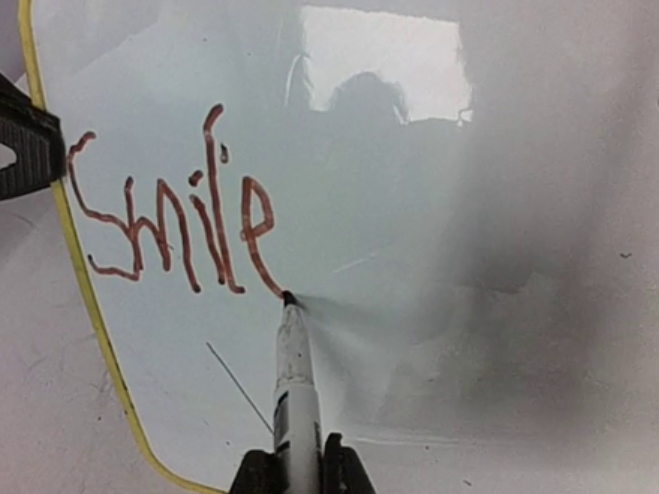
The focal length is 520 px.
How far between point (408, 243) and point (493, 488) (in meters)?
0.09

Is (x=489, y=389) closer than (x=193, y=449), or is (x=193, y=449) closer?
(x=489, y=389)

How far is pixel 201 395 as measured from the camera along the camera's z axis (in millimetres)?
172

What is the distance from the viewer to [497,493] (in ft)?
0.49

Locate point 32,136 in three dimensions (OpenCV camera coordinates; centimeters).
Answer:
(-9.3, -3.4, 14.1)

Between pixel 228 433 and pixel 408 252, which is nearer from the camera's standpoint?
pixel 408 252

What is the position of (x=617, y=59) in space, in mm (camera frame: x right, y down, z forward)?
(60, -38, 91)

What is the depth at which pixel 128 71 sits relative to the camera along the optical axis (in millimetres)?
128

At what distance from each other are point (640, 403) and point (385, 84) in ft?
0.36

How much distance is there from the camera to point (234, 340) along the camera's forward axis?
0.511 ft

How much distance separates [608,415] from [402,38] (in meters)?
0.11

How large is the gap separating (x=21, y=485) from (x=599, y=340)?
0.956 ft

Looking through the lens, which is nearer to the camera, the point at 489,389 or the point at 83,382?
the point at 489,389

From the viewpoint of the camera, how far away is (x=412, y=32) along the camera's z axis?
103 millimetres

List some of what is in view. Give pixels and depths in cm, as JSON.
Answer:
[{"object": "white marker", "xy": [297, 382], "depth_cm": 11.6}]

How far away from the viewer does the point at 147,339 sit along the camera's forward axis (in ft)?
0.55

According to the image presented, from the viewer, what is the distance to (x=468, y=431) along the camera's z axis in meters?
0.14

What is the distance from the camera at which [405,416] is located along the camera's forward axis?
0.15 m
